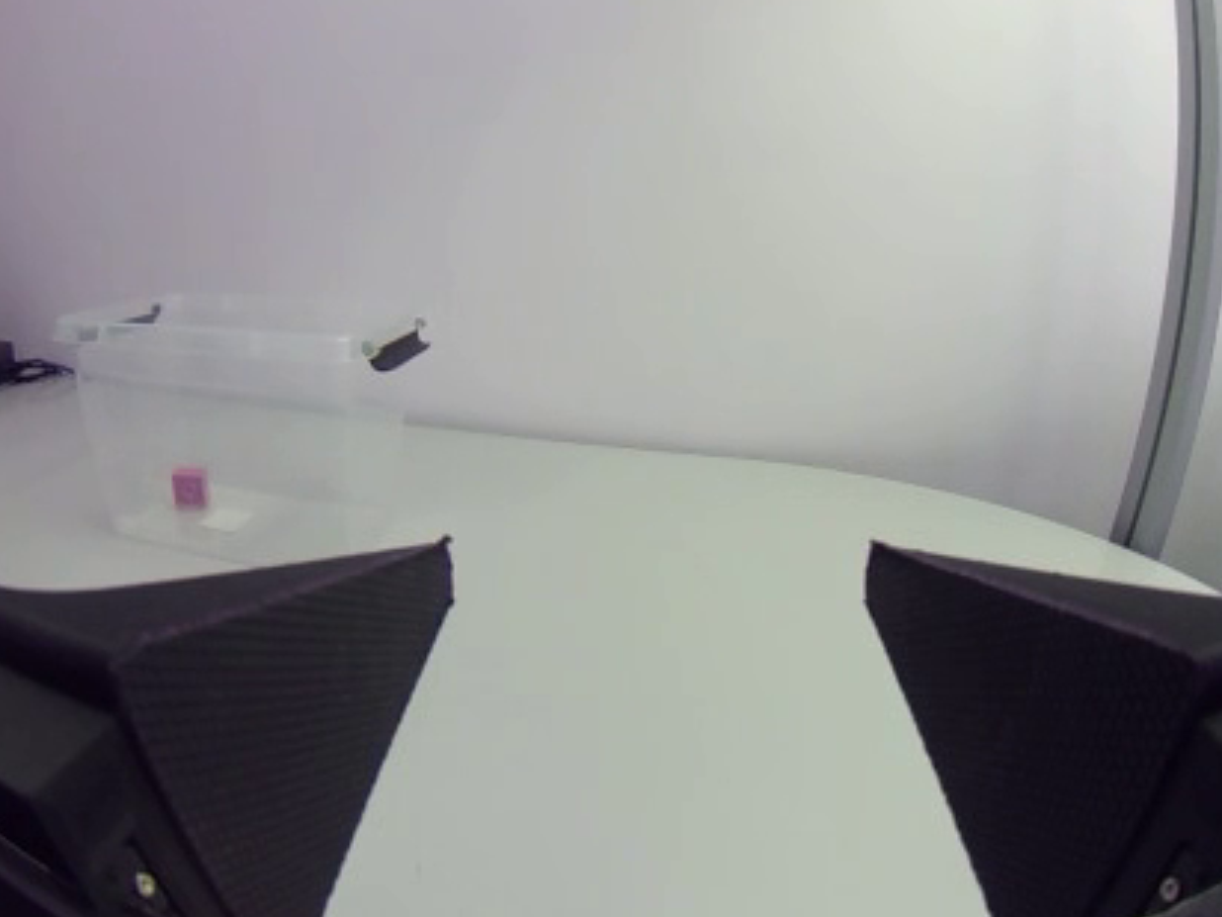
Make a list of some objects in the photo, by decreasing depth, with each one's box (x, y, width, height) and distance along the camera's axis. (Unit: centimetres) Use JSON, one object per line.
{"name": "pink cube", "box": [172, 466, 36, 44], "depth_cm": 39.4}
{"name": "clear plastic bin", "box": [56, 294, 365, 270], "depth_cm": 38.3}

